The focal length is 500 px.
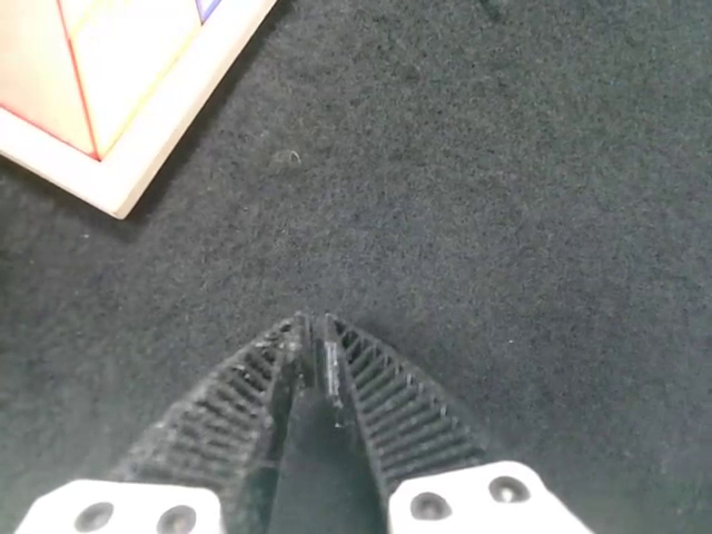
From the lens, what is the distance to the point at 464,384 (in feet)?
0.510

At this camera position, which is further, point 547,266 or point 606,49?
point 606,49

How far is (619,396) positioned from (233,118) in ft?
0.500

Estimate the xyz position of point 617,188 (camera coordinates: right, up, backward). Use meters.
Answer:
(0.095, 0.024, -0.180)

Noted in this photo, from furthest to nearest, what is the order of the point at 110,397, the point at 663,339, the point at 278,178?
1. the point at 663,339
2. the point at 278,178
3. the point at 110,397

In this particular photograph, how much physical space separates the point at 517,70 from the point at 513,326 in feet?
0.294

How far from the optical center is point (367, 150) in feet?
0.529

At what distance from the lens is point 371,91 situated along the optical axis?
16.5 centimetres

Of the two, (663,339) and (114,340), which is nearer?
(114,340)

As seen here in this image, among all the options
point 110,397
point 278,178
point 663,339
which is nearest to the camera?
point 110,397

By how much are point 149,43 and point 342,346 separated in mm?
103

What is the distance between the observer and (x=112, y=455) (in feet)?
0.426

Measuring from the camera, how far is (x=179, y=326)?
0.139m

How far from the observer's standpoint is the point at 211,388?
0.102m

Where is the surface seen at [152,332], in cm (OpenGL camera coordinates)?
(-5.3, -2.0, -13.7)

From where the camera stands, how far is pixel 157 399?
13.5 centimetres

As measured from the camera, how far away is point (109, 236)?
0.456ft

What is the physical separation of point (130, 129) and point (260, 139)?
0.036 meters

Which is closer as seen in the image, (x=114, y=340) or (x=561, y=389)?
(x=114, y=340)

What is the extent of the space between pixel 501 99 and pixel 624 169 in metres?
0.052

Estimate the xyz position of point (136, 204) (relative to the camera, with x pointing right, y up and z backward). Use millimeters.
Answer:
(-60, 15, -142)

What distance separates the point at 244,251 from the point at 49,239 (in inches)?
2.00

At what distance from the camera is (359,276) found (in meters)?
0.154
